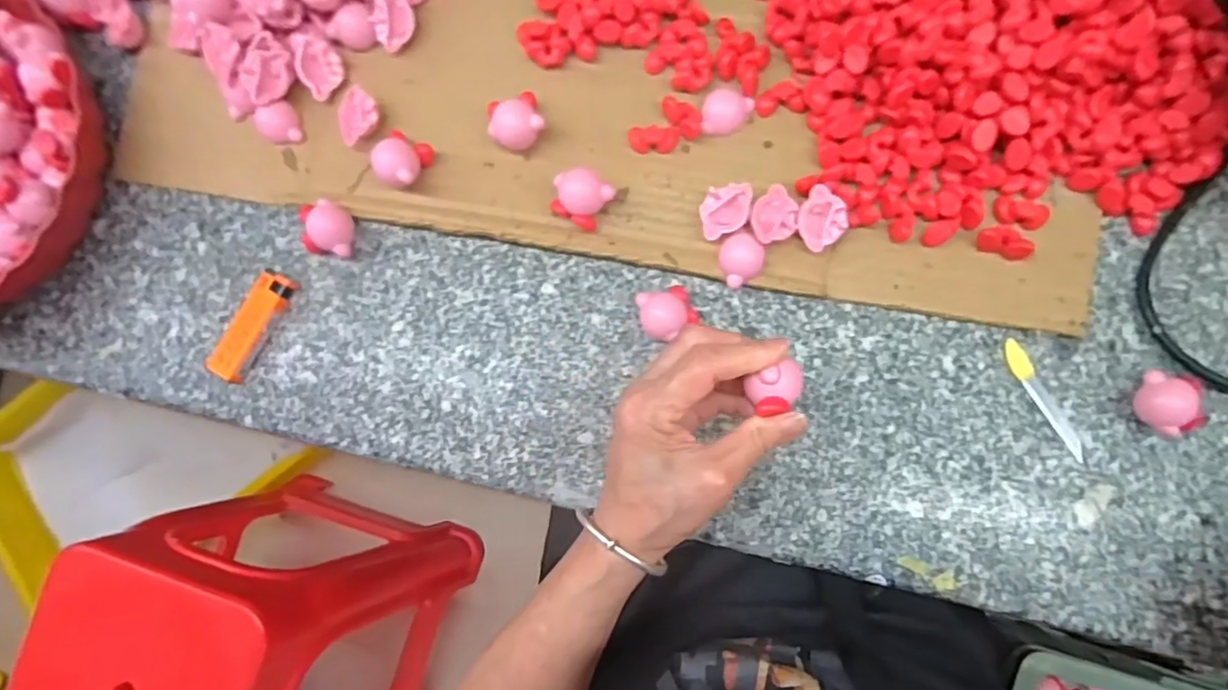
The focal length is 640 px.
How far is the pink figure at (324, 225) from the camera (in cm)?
42.9
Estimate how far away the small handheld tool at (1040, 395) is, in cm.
38.9
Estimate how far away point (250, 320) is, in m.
0.429
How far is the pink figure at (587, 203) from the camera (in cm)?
40.2
